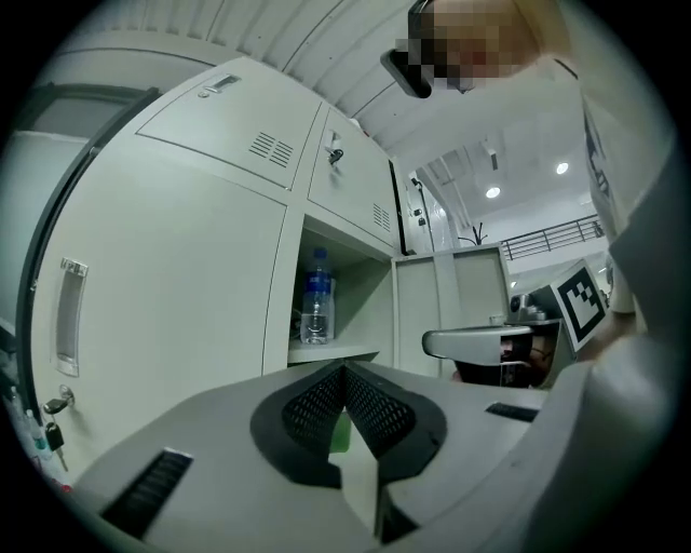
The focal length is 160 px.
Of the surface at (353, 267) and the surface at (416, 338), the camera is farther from the surface at (353, 267).
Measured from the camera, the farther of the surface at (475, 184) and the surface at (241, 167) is the surface at (475, 184).
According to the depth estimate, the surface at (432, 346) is 13 centimeters from the camera.
